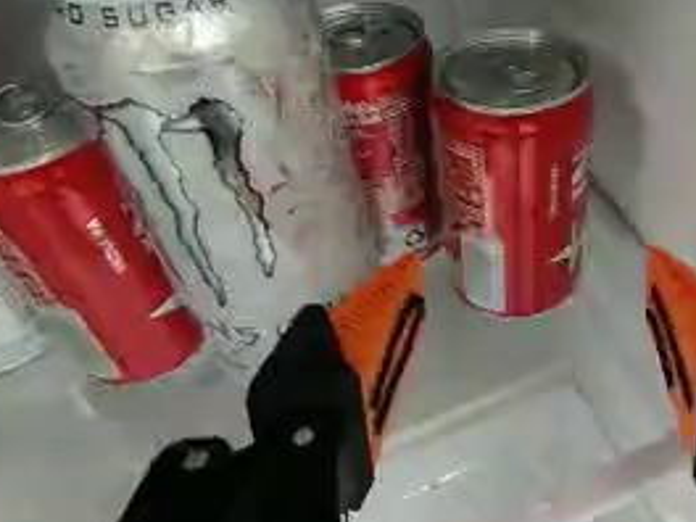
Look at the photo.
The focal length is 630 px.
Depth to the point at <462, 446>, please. 41.3 cm
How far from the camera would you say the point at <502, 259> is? 23.0 cm
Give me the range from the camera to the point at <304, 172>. 19.1 cm
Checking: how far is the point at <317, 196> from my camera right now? 19.9 cm
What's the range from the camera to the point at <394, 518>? 40.4 cm
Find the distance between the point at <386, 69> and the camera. 22.4 cm
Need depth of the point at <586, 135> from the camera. 20.2 cm
